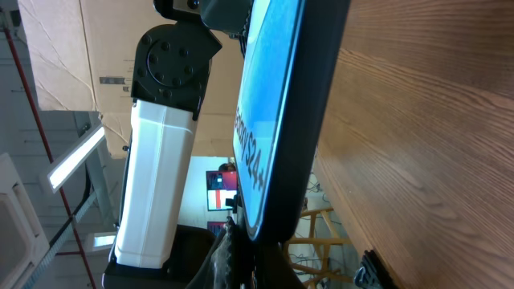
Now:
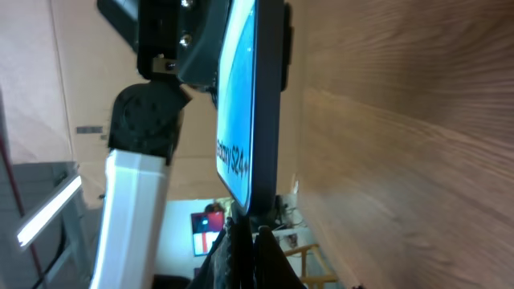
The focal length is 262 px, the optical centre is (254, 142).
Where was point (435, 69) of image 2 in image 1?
[499, 26]
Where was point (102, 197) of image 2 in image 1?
[126, 148]
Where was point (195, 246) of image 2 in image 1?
[209, 201]
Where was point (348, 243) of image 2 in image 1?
[365, 209]
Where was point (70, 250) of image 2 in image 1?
[95, 196]
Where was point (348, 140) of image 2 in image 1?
[377, 106]
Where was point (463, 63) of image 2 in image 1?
out of view
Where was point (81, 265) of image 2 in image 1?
[105, 210]
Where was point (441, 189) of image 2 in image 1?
[479, 161]
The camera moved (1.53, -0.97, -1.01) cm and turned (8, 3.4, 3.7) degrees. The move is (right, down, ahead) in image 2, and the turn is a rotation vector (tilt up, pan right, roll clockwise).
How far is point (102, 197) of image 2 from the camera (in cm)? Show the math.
In image 1: (126, 148)
Lens distortion: small
With the camera's turn undone = (126, 148) rotated by (-8, -3.4, -3.7) degrees = (106, 195)
Shift in x = 106 - 102 = 4 px, too small to triangulate
Depth ≈ 74.4 cm
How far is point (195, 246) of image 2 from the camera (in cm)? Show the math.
In image 1: (209, 201)
Lens distortion: small
With the camera's turn undone = (209, 201) rotated by (-8, -3.4, -3.7) degrees = (196, 245)
Shift in x = 196 - 195 = 1 px, too small to triangulate
Depth ≈ 275.2 cm
